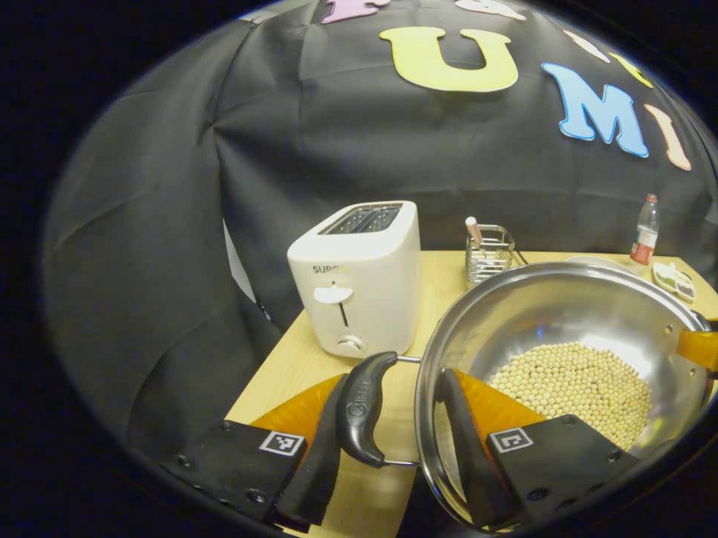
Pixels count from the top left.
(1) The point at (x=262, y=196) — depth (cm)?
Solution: The camera's distance to the point at (x=262, y=196) comes out to 56 centimetres.
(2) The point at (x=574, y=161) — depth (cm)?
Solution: The camera's distance to the point at (x=574, y=161) comes out to 34 centimetres.
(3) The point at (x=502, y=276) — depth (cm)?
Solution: The camera's distance to the point at (x=502, y=276) comes out to 18 centimetres.
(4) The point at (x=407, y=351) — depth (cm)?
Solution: The camera's distance to the point at (x=407, y=351) comes out to 31 centimetres.
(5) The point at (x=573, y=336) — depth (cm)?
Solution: The camera's distance to the point at (x=573, y=336) comes out to 17 centimetres.
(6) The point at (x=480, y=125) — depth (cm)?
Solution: The camera's distance to the point at (x=480, y=125) comes out to 38 centimetres.
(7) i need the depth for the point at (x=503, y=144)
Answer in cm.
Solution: Seen from the camera, the point at (x=503, y=144) lies at a depth of 39 centimetres.
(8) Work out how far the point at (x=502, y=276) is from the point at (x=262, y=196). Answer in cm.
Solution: A straight line from the point at (x=502, y=276) to the point at (x=262, y=196) would be 58 centimetres long.
